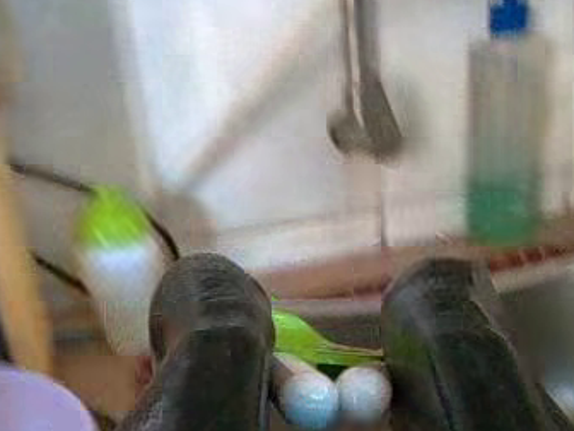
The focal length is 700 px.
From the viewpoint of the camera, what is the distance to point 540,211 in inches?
26.23

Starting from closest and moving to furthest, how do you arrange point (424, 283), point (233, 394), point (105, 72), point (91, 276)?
point (233, 394) → point (424, 283) → point (91, 276) → point (105, 72)

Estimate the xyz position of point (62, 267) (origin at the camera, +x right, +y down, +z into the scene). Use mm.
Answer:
(-174, 41, 526)

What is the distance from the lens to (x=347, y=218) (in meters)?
0.605

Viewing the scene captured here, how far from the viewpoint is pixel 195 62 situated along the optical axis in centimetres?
52.8

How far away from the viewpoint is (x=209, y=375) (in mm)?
71

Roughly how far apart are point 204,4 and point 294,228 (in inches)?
7.62

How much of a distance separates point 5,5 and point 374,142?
0.906 ft

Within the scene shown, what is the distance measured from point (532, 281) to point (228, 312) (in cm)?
51.2

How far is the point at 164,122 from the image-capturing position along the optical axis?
53.2 cm

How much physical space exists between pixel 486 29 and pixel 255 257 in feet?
0.885

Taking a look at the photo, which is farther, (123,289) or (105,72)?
(105,72)

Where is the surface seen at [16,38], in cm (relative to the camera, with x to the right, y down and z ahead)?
(-18.9, -12.3, 48.5)

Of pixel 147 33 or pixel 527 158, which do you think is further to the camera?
pixel 527 158

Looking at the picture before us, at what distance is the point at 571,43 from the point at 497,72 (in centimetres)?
12.0

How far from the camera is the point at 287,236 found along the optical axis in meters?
0.591

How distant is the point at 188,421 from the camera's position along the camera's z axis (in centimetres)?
6.3

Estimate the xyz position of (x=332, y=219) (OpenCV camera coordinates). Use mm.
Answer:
(39, 5, 601)

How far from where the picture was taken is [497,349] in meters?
0.074

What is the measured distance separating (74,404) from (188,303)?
0.770ft

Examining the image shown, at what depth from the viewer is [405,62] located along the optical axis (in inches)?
22.89

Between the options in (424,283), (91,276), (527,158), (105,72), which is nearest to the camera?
(424,283)

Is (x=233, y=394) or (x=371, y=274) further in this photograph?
(x=371, y=274)
